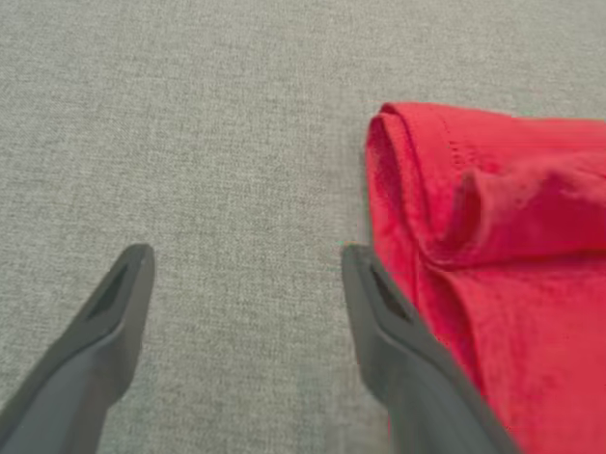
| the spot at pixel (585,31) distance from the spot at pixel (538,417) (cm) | 23.3 |
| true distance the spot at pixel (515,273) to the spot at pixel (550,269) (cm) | 1.3 |
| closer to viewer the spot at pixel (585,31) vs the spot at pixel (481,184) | spot at pixel (481,184) |
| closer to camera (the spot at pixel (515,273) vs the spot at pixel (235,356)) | spot at pixel (235,356) |
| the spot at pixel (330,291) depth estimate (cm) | 15.0 |
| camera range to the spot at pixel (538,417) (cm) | 13.7 |
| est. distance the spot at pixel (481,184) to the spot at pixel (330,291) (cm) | 5.8 |
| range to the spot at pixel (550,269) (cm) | 16.6 |
